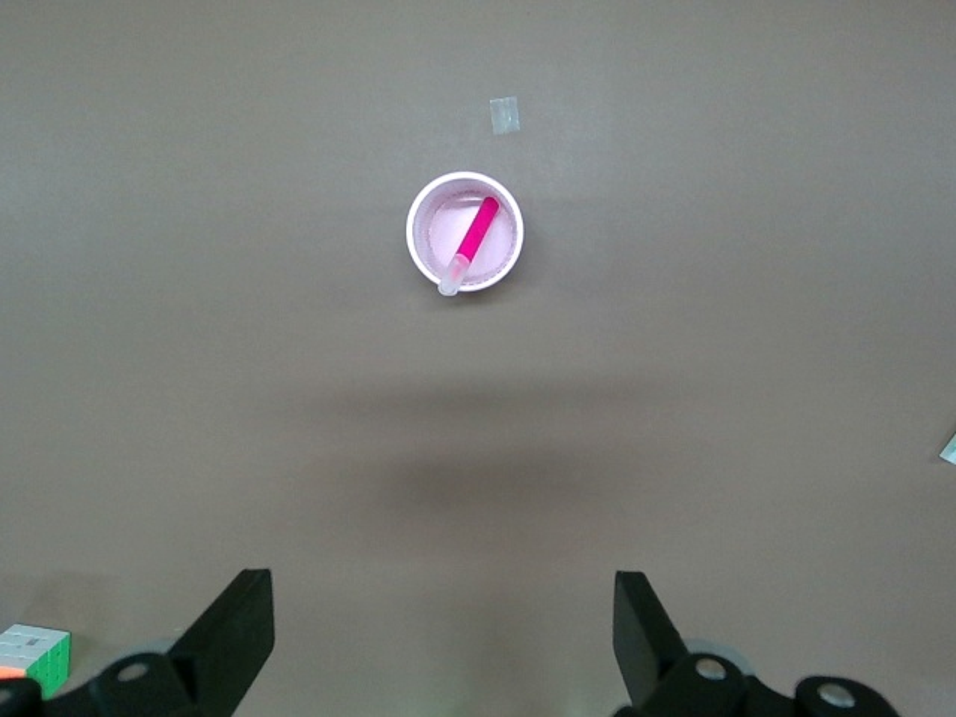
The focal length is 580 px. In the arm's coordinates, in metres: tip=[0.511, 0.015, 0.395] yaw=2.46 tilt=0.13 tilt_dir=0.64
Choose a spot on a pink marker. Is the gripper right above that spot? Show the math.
Pink marker: pixel (450, 284)
Spot straight below the gripper: (485, 341)
Offset right in the picture: about -0.024 m
Offset up in the picture: about 0.060 m
Picture right, in the arm's axes = (cos(yaw), sin(yaw)) = (cos(2.46), sin(2.46)) = (-0.777, 0.630)
Picture up, in the arm's axes = (-sin(yaw), cos(yaw)) = (-0.630, -0.777)
Move = offset right * picture right + offset up * picture up = -0.024 * (-0.777, 0.630) + 0.060 * (-0.630, -0.777) = (-0.019, -0.062) m
Goal = tip + move = (0.511, 0.015) + (-0.019, -0.062) = (0.492, -0.047) m
Distance to move = sqrt((-0.019)^2 + (-0.062)^2) = 0.065 m
Lined up (within 0.02 m)? 0.065 >= 0.02, so no
